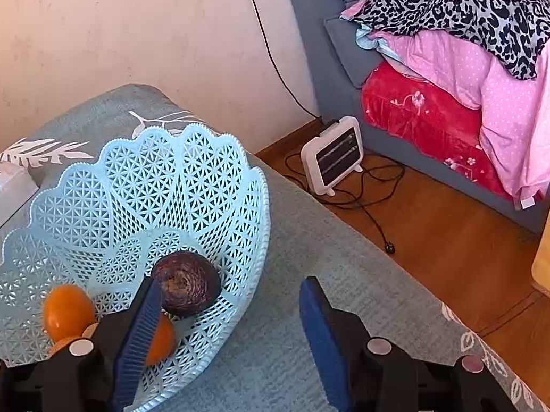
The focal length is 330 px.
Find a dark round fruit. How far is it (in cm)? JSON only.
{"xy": [191, 285], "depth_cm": 17.7}
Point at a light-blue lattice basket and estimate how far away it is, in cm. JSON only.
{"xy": [158, 193], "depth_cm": 25.7}
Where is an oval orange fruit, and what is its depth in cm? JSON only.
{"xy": [66, 311], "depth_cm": 18.4}
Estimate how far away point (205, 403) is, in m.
0.14
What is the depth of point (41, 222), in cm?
24.4
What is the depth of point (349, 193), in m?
1.26
